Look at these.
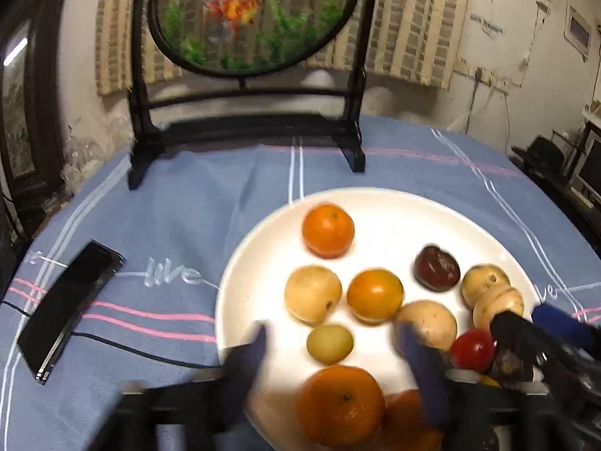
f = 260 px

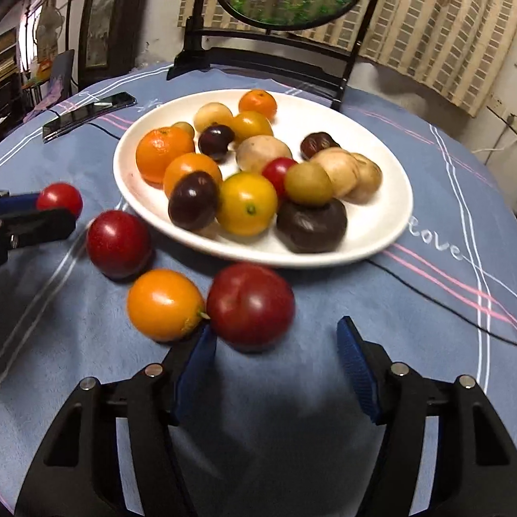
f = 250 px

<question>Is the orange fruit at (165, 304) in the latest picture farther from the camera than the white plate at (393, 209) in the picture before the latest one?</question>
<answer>no</answer>
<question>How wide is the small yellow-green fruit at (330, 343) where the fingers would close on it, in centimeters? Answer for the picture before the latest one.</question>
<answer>roughly 2.6 cm</answer>
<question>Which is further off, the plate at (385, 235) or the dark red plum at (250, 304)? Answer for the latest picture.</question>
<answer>the plate</answer>
